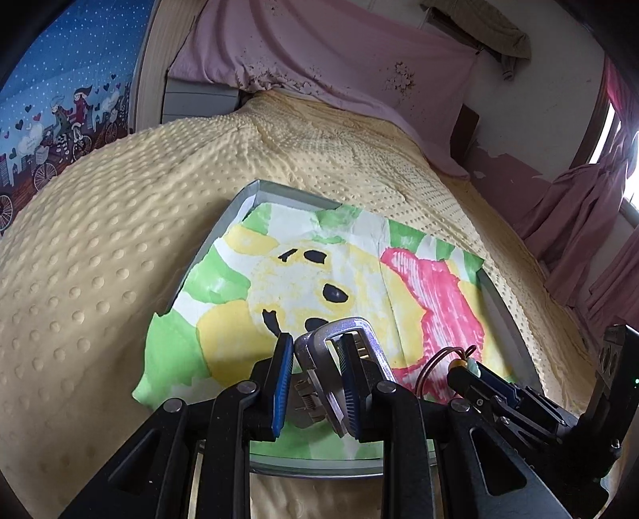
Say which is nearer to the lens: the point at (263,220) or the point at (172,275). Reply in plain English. The point at (172,275).
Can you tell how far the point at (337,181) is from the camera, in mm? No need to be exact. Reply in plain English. Approximately 404 millimeters.
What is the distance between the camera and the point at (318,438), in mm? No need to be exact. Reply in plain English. 121 millimeters.
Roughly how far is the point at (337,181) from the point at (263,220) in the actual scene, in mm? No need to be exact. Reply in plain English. About 216 millimeters, straight-line.
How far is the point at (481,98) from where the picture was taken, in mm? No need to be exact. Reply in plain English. Roughly 1075 millimeters from the viewpoint.
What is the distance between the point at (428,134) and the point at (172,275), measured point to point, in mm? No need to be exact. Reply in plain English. That's roughly 1677 millimeters.
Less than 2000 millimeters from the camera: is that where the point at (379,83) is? yes
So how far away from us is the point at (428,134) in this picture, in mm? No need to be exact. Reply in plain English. That's 1279 millimeters.
